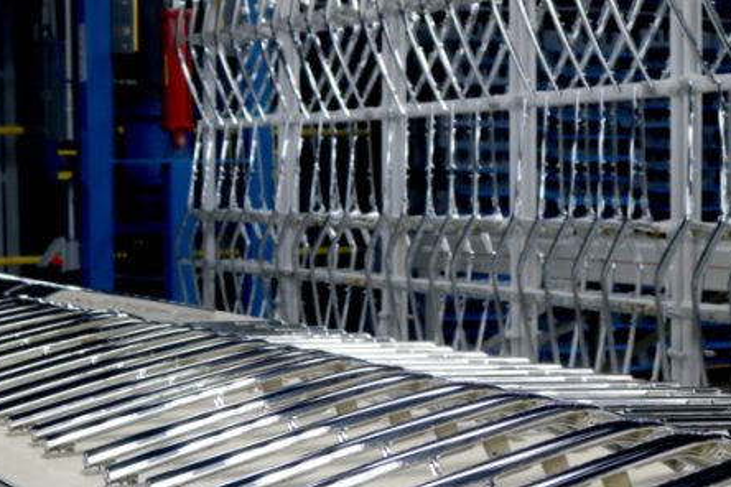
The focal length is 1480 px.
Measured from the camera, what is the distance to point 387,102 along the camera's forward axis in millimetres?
6024

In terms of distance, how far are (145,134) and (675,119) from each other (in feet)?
12.5

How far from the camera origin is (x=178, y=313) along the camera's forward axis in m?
3.09

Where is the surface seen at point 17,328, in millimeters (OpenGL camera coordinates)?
(-617, -150, -2655)

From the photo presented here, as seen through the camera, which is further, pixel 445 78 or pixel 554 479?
pixel 445 78

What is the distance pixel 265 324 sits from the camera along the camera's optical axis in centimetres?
279

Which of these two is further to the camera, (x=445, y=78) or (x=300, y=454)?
(x=445, y=78)

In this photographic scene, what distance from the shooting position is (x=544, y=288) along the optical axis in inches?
204

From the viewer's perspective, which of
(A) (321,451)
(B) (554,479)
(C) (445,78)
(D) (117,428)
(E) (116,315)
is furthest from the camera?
(C) (445,78)

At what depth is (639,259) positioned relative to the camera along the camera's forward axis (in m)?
4.86

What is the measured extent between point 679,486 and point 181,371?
1051mm

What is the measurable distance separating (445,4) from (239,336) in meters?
3.37

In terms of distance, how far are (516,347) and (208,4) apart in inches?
107

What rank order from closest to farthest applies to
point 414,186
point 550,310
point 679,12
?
point 679,12 → point 550,310 → point 414,186

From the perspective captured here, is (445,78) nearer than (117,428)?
No

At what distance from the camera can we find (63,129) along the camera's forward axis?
7.46m

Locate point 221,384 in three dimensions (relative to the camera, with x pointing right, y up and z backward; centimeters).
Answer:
(-18, -18, -191)

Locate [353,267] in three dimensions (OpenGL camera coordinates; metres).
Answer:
(-0.05, -0.10, -6.38)

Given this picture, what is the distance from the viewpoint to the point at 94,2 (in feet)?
24.0

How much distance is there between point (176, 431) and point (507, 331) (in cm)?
405

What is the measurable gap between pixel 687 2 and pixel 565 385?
2.83 meters

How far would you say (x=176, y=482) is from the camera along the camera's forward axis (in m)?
1.40

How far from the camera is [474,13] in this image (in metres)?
5.54
